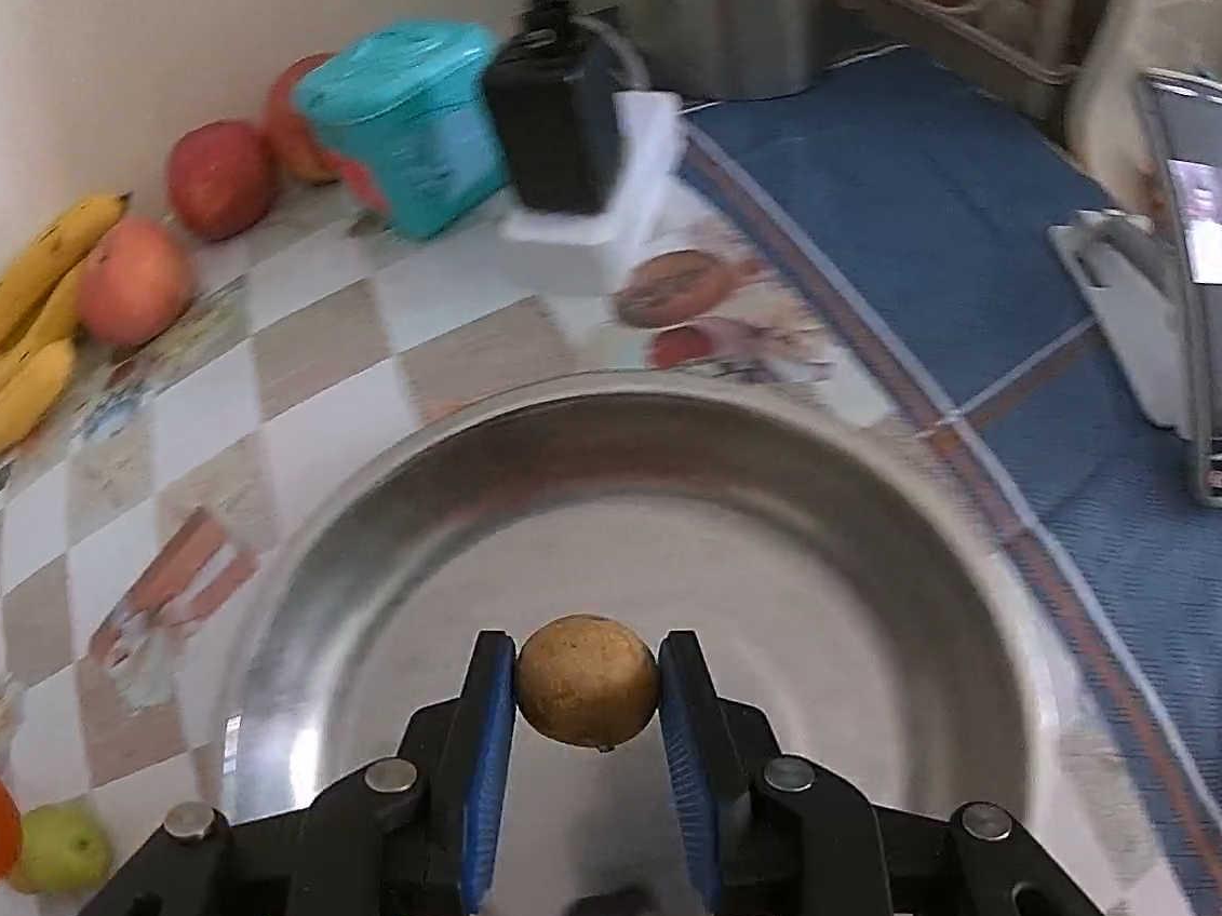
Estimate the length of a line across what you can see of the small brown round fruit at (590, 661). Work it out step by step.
True size ≈ 2.4 cm
Opposite edges: (576, 746), (598, 615)
Size in the image = √((598 − 576)² + (746 − 615)²) = 133 px
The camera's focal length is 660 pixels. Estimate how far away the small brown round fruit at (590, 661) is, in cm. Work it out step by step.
Depth = focal length × true size / size in the image = 660 × 2.4 / 133 = 11.9 cm
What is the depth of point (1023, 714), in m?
0.132
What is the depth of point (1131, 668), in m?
0.153
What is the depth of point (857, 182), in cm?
27.0
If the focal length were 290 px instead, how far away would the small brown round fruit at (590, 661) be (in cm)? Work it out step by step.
Depth = focal length × true size / size in the image = 290 × 2.4 / 133 = 5.2 cm
